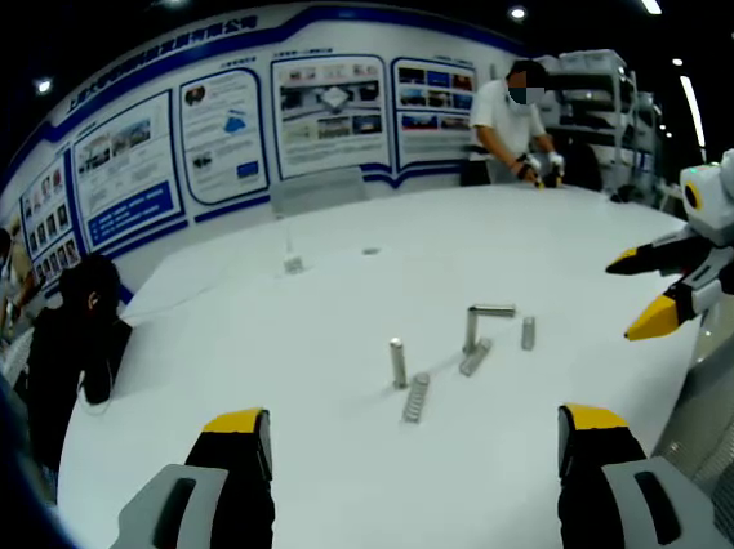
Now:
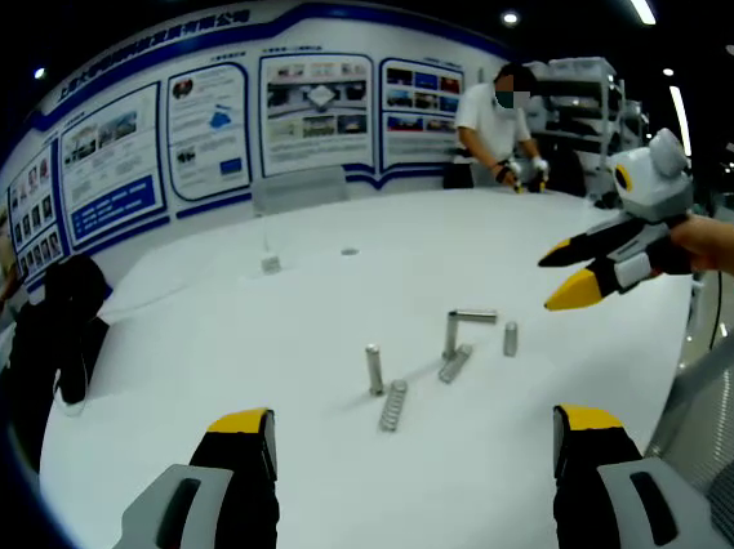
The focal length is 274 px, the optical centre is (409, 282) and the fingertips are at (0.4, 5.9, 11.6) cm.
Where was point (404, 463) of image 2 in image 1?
[425, 453]
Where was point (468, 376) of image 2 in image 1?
[488, 370]
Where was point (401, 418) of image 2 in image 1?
[424, 410]
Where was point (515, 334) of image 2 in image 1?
[533, 328]
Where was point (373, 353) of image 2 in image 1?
[397, 347]
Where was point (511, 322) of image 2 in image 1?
[529, 317]
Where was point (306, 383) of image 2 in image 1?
[329, 379]
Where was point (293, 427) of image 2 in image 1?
[313, 422]
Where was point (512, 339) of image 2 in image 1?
[530, 333]
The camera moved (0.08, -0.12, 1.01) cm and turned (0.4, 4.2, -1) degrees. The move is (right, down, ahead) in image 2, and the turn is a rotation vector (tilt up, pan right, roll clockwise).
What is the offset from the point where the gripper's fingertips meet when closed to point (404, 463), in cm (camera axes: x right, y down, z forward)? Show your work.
Same point in image 1: (425, 453)
Lens distortion: too large to triangulate
Estimated depth ≈ 18.4 cm
Right of the camera ≈ -0.4 cm
Down from the camera ≈ 14.5 cm
Offset = (right, down, depth) - fingertips = (-0.4, 14.5, 18.4) - (0.4, 5.9, 11.6) = (-0.8, 8.6, 6.8) cm
If I closed now, would that point be between the fingertips? no
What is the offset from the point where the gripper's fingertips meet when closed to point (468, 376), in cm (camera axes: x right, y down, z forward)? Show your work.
Same point in image 1: (488, 370)
Lens distortion: small
Without the rotation = (488, 370) rotated by (-0.4, -4.2, 1) degrees = (465, 372)
Disparity in y = 372 - 376 = -4 px, too small to triangulate
Estimated depth ≈ 27.0 cm
Right of the camera ≈ 6.2 cm
Down from the camera ≈ 9.9 cm
Offset = (right, down, depth) - fingertips = (6.2, 9.9, 27.0) - (0.4, 5.9, 11.6) = (5.8, 4.0, 15.4) cm
If I closed now, would that point be between the fingertips? no
